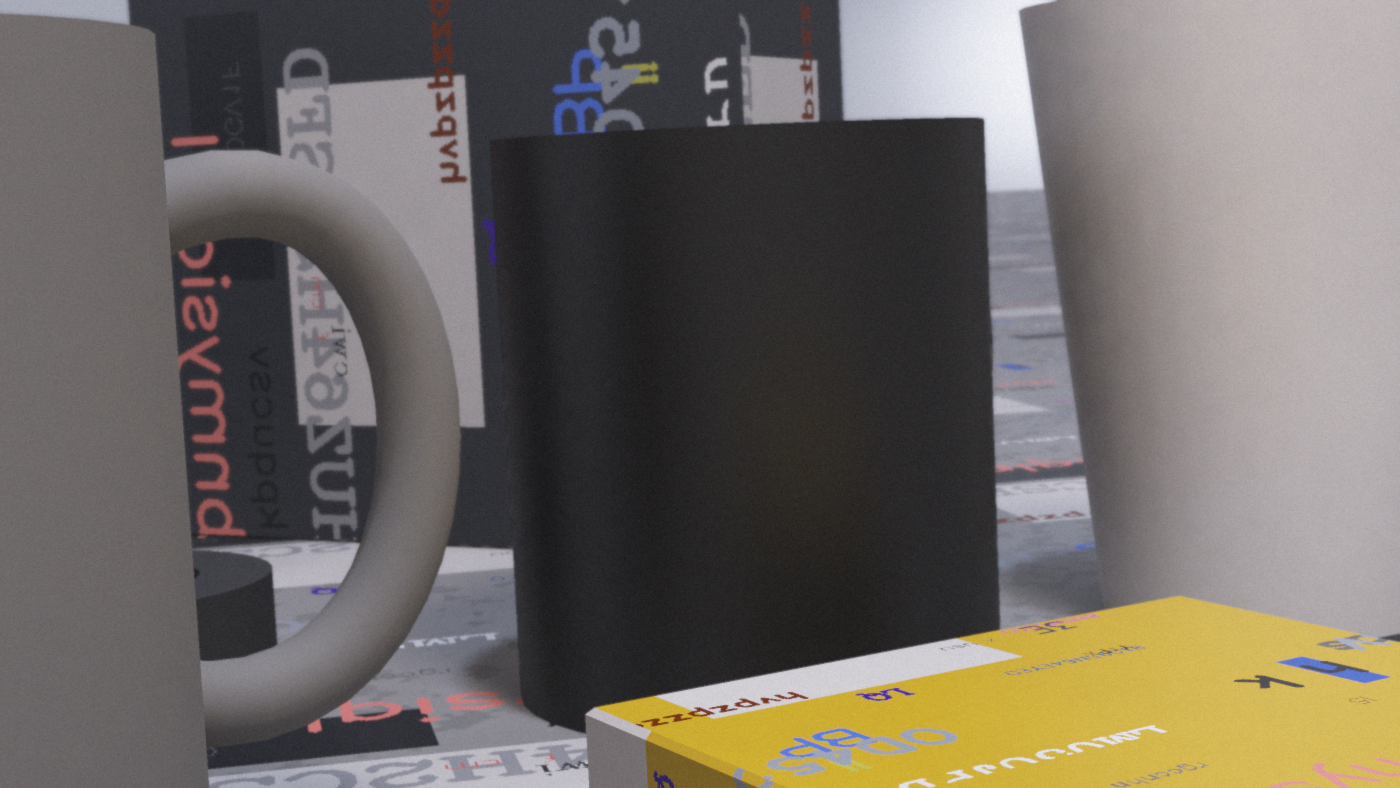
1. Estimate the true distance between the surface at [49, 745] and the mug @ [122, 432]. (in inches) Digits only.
1.2
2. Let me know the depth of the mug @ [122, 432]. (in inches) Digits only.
7.9
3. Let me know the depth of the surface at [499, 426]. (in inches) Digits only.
18.1
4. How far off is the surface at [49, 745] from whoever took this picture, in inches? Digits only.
7.5
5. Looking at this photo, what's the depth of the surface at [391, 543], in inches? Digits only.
9.7
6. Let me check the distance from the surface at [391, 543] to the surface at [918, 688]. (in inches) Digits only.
2.5
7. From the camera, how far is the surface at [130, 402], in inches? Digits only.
7.9
